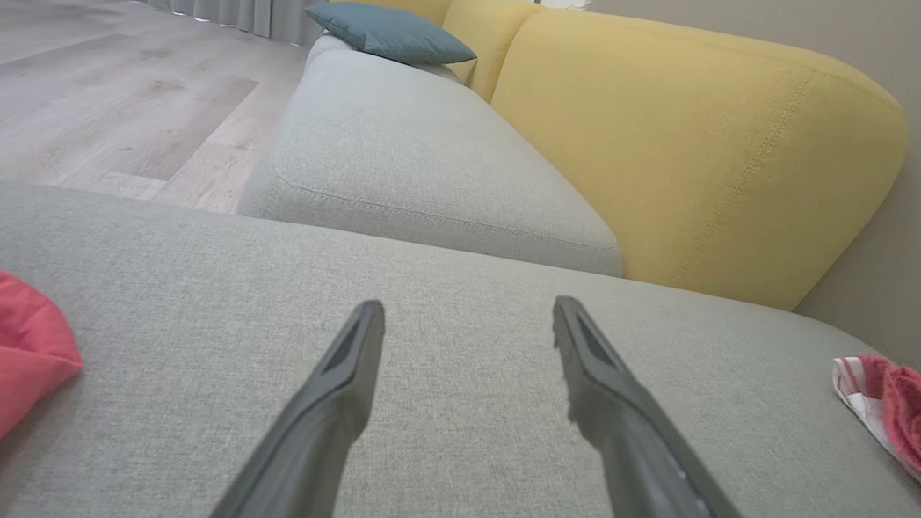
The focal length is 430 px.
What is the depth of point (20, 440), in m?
0.153
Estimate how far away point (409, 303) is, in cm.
29.7
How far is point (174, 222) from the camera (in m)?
0.314
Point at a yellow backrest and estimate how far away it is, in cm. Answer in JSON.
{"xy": [725, 138], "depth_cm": 59.0}
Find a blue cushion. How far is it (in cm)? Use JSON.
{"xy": [385, 32], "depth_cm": 142.2}
